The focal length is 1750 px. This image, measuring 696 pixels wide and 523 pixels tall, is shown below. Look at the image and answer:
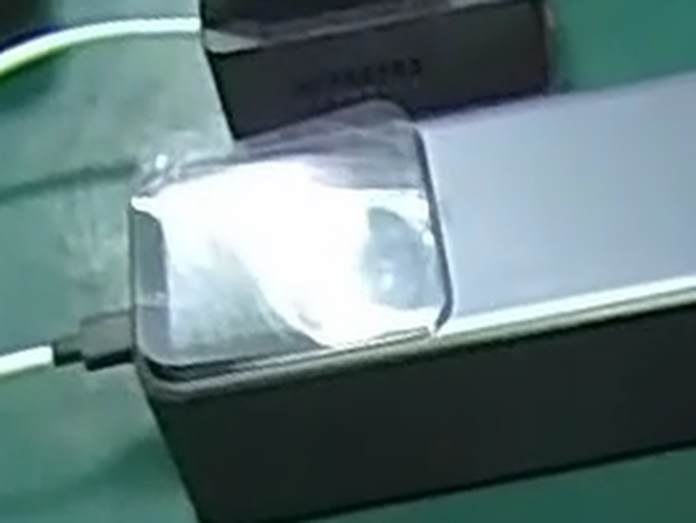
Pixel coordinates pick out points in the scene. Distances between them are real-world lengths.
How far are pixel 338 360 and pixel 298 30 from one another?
0.323 feet

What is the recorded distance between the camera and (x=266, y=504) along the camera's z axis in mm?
337

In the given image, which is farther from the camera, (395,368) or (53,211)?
(53,211)

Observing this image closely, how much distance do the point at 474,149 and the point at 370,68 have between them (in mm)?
67

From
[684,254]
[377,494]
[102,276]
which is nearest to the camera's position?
[684,254]

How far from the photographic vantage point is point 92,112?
0.424 m

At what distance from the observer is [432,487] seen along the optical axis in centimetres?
33.7

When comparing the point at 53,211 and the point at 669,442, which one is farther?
the point at 53,211

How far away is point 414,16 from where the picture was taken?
0.376 metres

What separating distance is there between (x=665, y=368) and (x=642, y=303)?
0.019 meters

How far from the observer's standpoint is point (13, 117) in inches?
16.55

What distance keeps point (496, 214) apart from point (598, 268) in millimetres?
21

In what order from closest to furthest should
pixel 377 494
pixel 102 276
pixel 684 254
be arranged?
pixel 684 254
pixel 377 494
pixel 102 276

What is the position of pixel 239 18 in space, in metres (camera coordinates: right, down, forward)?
(-0.024, -0.052, 0.380)

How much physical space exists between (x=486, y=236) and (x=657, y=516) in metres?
0.067

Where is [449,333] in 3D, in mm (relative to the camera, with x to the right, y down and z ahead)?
(18, 13, 307)

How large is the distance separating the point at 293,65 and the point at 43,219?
0.219 feet

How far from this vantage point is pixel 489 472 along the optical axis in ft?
1.102

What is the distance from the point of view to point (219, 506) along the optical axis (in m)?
0.338

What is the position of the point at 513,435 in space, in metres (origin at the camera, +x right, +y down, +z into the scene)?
(0.031, 0.032, 0.329)

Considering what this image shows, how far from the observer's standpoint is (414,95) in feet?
1.302

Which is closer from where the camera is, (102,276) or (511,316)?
(511,316)

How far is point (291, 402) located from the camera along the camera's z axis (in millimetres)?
315
